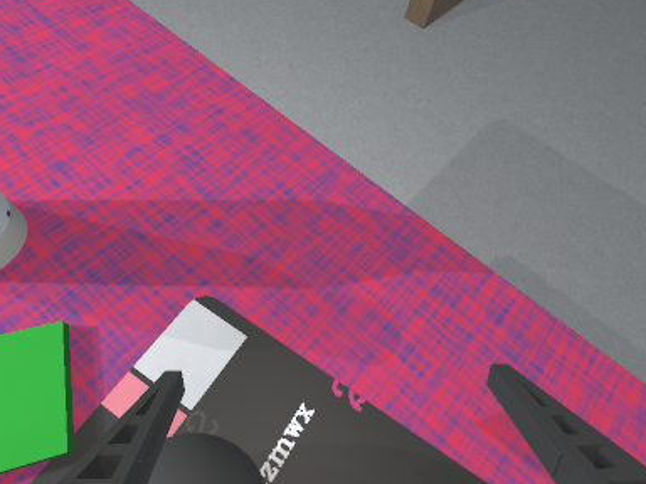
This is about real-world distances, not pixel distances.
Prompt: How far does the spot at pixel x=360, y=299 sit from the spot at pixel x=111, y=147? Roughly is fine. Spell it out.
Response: One hundred seventy-four millimetres

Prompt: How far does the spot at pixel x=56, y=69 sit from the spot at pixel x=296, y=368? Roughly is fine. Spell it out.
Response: Two hundred fifty-three millimetres

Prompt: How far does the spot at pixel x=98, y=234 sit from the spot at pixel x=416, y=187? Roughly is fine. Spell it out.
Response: One thousand three hundred thirty-six millimetres

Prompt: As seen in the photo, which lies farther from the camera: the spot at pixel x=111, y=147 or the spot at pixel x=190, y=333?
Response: The spot at pixel x=111, y=147

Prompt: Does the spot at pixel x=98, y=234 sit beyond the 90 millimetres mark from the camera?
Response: Yes

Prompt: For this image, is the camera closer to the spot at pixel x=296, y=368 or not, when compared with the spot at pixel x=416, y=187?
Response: Yes

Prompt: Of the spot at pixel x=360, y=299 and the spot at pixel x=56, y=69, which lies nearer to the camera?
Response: The spot at pixel x=360, y=299

